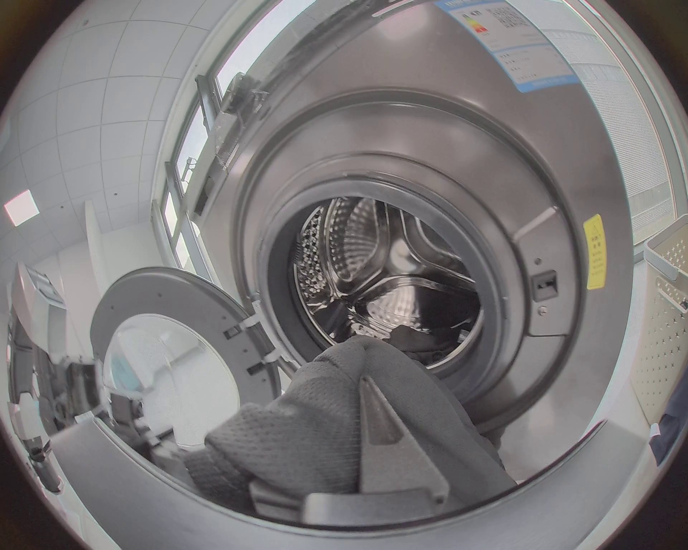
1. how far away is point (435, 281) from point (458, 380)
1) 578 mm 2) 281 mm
2
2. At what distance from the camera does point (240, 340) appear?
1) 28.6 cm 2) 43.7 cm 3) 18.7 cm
1
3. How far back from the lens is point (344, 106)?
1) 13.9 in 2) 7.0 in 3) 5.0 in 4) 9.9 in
3
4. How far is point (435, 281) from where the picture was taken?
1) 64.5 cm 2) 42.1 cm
2
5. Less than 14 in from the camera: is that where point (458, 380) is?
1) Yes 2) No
1
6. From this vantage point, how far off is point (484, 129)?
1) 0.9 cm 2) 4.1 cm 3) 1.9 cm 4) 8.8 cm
4
